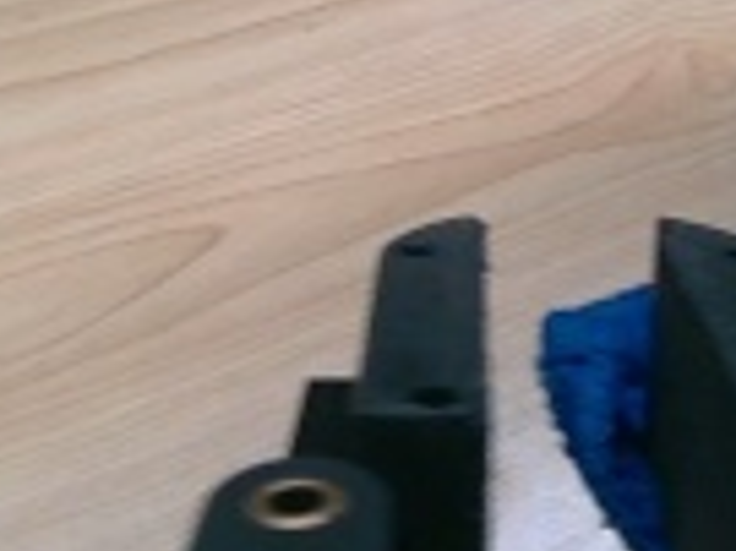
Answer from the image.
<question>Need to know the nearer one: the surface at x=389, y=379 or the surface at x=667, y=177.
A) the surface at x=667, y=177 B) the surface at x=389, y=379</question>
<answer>B</answer>
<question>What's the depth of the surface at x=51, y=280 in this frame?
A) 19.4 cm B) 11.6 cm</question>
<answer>A</answer>
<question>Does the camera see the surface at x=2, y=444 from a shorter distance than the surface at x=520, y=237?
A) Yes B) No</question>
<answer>A</answer>
